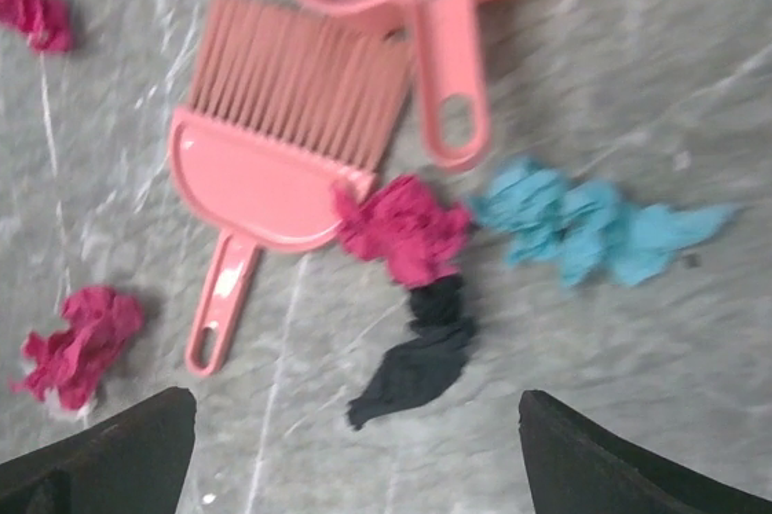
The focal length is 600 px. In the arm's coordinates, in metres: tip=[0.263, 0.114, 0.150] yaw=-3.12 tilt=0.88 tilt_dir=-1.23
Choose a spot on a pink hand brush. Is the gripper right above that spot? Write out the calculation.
Pink hand brush: pixel (281, 128)
Where the gripper would land: (473, 352)
Error right in the picture ≈ -0.095 m
Error up in the picture ≈ 0.110 m
Picture right, in the arm's axes = (cos(yaw), sin(yaw)) = (cos(-3.12), sin(-3.12)) = (-1.000, -0.022)
Picture up, in the arm's axes = (-sin(yaw), cos(yaw)) = (0.022, -1.000)
Move = error right × picture right + error up × picture up = -0.095 × (-1.000, -0.022) + 0.110 × (0.022, -1.000) = (0.097, -0.108) m
Target = tip + move = (0.263, 0.114) + (0.097, -0.108) = (0.360, 0.006) m
Length of the move = √(0.097² + (-0.108)²) = 0.145 m
Lined up (within 0.02 m)? 0.145 ≥ 0.02, so no
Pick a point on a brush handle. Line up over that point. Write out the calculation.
Brush handle: pixel (237, 249)
Where the gripper would land: (473, 352)
Error right in the picture ≈ -0.124 m
Error up in the picture ≈ 0.051 m
Picture right, in the arm's axes = (cos(yaw), sin(yaw)) = (cos(-3.12), sin(-3.12)) = (-1.000, -0.022)
Picture up, in the arm's axes = (-sin(yaw), cos(yaw)) = (0.022, -1.000)
Move = error right × picture right + error up × picture up = -0.124 × (-1.000, -0.022) + 0.051 × (0.022, -1.000) = (0.125, -0.048) m
Target = tip + move = (0.263, 0.114) + (0.125, -0.048) = (0.388, 0.066) m
Length of the move = √(0.125² + (-0.048)²) = 0.134 m
Lined up before moving (within 0.02 m)? 0.134 ≥ 0.02, so no
